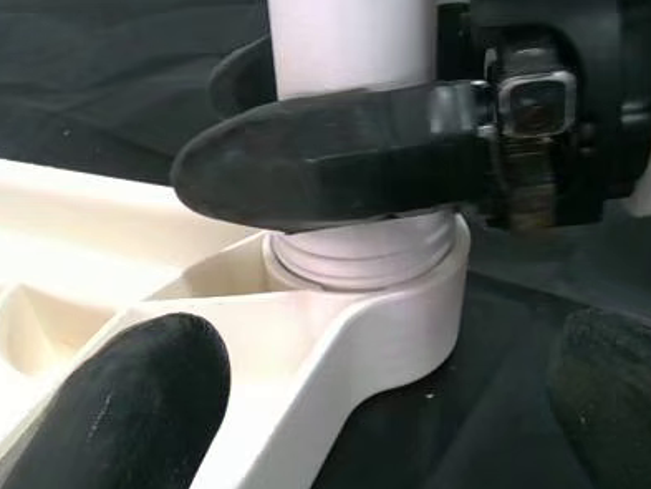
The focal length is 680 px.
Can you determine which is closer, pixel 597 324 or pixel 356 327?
pixel 597 324

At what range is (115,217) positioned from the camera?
0.200 meters

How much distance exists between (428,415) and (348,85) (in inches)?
3.08

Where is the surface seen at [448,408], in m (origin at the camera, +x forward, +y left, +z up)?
(0.159, -0.030, -0.040)

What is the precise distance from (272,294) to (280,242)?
0.012 meters

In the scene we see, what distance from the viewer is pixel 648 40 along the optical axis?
11.9cm

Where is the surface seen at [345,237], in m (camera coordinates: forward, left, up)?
(0.145, -0.004, 0.001)

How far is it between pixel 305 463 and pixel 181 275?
5.2 cm

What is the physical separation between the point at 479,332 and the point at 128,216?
0.345 ft

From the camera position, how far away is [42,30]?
37.7cm

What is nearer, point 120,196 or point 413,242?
point 413,242

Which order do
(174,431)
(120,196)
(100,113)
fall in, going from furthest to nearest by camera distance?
(100,113), (120,196), (174,431)

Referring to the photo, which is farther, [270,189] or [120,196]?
[120,196]

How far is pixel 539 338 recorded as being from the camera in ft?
0.575

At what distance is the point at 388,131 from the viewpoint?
119 millimetres

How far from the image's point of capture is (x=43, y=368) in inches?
6.26

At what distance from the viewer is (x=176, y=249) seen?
0.652 ft

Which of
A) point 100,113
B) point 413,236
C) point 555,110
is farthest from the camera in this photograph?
point 100,113

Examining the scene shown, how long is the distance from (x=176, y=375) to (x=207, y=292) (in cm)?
8.0

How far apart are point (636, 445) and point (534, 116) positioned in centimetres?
6.2

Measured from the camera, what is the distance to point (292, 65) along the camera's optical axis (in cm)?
13.8

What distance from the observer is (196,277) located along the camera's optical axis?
160mm

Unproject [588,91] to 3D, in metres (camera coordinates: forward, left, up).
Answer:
(0.120, -0.046, 0.027)
